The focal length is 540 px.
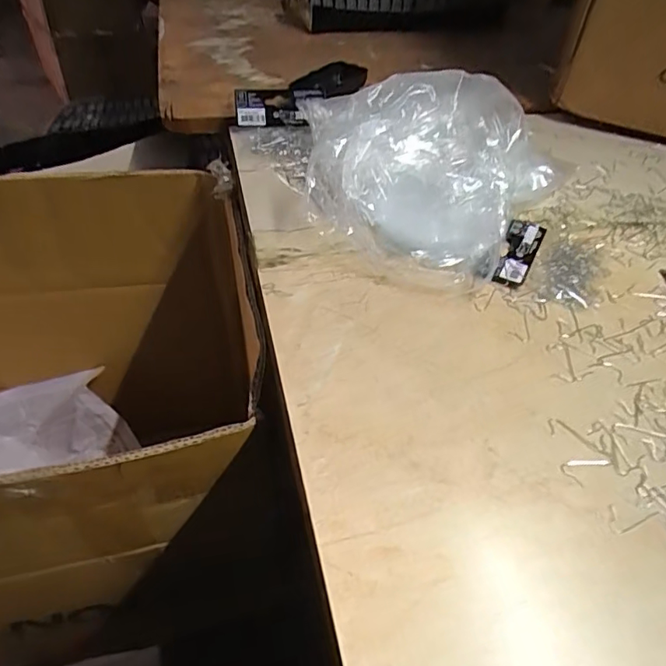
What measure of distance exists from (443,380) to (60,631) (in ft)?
1.567

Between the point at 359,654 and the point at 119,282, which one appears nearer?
the point at 359,654

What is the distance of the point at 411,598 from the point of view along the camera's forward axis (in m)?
0.267

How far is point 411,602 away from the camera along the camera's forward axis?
0.872ft

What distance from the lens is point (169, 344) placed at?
744 mm

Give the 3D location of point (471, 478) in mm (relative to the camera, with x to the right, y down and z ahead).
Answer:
(82, 86, 318)

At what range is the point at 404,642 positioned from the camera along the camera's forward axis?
25.3 centimetres

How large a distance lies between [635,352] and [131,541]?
1.401 feet

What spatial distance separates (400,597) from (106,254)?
0.537 meters

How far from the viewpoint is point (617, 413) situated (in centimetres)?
35.5

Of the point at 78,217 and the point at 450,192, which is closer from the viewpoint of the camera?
the point at 450,192

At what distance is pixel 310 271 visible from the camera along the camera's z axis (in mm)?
447

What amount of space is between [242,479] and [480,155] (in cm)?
35.8

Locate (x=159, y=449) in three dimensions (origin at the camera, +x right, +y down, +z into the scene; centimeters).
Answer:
(-11.6, 7.8, 36.2)

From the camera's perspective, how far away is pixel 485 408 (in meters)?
0.355

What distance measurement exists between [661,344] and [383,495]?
0.833 feet

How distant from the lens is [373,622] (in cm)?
25.8

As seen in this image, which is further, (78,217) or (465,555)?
(78,217)

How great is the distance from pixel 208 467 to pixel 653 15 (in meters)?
0.626

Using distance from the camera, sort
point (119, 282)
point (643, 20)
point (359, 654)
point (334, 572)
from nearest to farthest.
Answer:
point (359, 654)
point (334, 572)
point (643, 20)
point (119, 282)

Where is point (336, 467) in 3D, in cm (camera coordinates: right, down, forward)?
(0.2, 7.9, 31.7)

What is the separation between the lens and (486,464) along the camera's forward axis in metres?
0.325

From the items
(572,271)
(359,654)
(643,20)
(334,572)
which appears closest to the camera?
(359,654)
